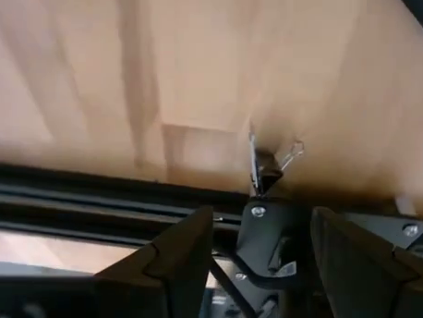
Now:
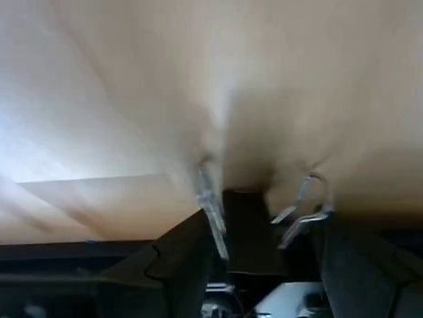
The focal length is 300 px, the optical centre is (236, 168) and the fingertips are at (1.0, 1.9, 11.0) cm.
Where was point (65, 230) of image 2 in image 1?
[150, 170]
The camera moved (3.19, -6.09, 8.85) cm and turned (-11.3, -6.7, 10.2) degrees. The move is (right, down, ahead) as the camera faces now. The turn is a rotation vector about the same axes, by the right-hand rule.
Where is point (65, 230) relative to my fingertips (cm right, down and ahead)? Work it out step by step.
In image 1: (150, 170)
Lens distortion: small
With the camera's turn undone = (150, 170) rotated by (11.3, 6.7, -10.2) degrees = (182, 123)
Disparity in x = 182 − 65 = 117 px
Pixels from centre = 182 − 236 = -54 px
Depth = (focal length × move right − pixels from centre × move ahead) / disparity = (300 × 3.19 − (-54) × 8.85) / 117 = (957 − (-477.9)) / 117 = 1434.9 / 117 = 12.3 cm
Right of the camera = (x − centre x) × depth / focal length = (65 − 236) × 12.3 / 300 = -7.0 cm
Down from the camera = (y − centre y) × depth / focal length = (230 − 168) × 12.3 / 300 = 2.5 cm
From the fingertips = (right, down, depth) − fingertips = (-7.0, 2.5, 12.3) − (1.0, 1.9, 11.0) = (-8.0, 0.6, 1.3) cm
Would the fingertips close on that exact spot? no
